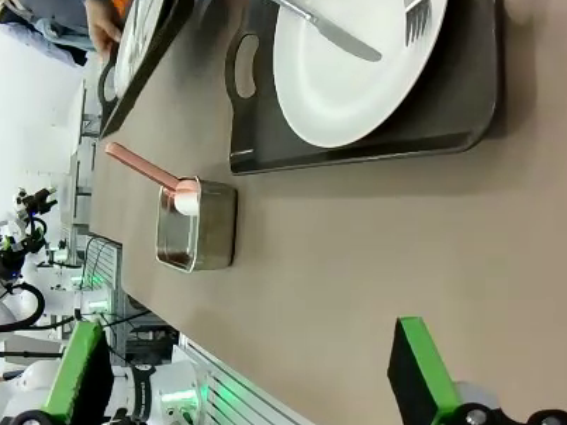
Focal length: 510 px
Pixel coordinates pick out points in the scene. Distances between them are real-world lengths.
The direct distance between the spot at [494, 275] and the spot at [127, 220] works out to 1.041 meters.
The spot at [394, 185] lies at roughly 0.408 meters from the camera.
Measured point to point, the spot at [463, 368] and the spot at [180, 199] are 0.484 meters apart.
